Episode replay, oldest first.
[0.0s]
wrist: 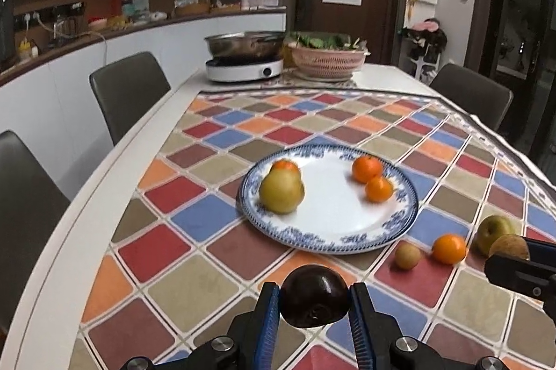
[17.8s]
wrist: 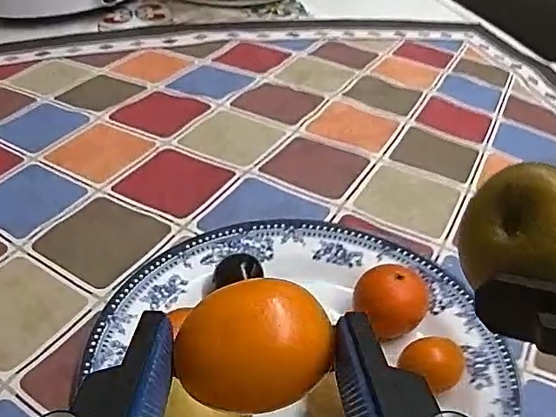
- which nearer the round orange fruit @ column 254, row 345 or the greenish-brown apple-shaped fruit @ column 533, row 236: round orange fruit
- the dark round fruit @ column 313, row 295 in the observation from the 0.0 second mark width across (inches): 1.1
